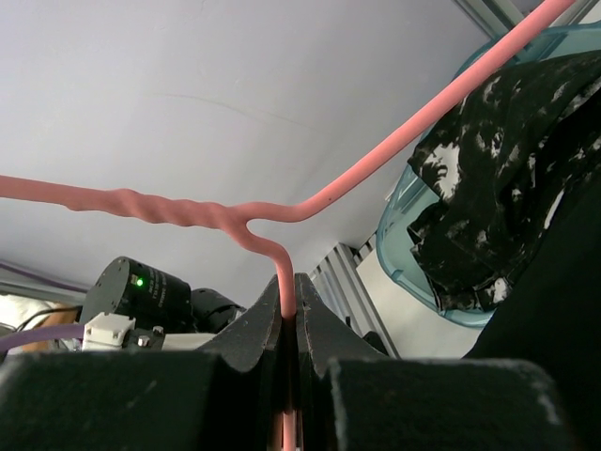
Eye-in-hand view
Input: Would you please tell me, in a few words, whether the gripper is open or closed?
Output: Closed on the cord
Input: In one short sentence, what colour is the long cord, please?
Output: The cord is pink.
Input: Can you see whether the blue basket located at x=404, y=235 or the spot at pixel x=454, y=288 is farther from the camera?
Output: The blue basket located at x=404, y=235.
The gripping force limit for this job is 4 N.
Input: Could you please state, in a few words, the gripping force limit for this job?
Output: 4 N
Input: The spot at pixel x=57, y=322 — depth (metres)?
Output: 0.677 meters.
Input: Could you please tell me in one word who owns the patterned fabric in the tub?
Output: Unknown
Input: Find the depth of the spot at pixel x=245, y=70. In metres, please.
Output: 0.499 meters.
